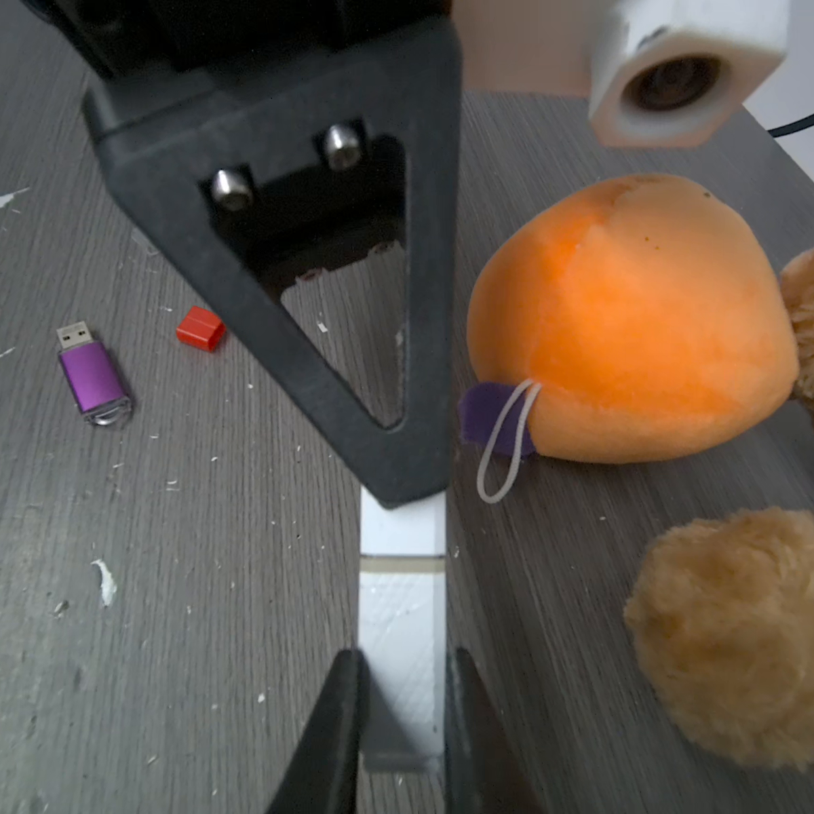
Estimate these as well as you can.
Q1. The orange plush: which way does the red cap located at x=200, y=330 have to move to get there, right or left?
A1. right

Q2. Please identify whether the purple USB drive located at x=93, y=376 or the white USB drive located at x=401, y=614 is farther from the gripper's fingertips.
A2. purple USB drive

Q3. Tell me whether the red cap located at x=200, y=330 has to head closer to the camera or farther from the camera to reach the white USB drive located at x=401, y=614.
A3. closer

